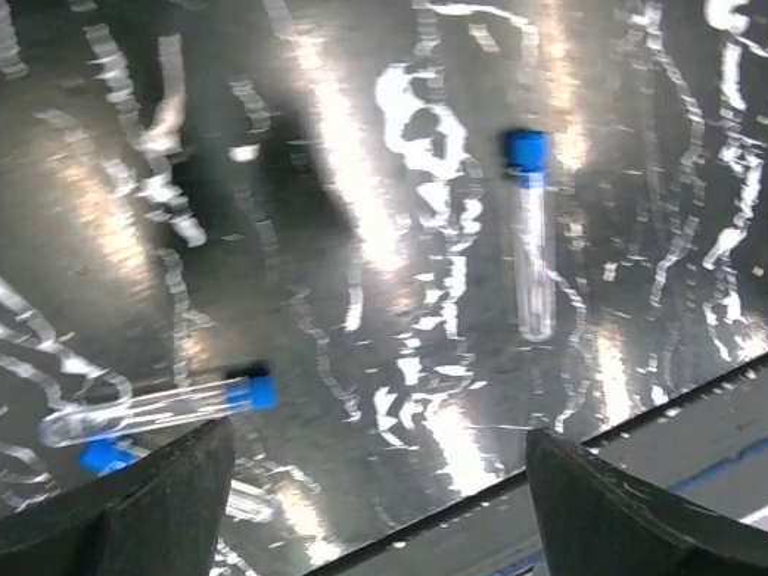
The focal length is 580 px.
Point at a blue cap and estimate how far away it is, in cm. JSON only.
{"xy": [525, 146], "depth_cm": 20.9}
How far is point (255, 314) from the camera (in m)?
0.220
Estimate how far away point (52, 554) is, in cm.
6.5
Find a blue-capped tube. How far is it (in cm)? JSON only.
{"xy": [531, 239], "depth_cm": 23.7}
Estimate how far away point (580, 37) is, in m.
0.204
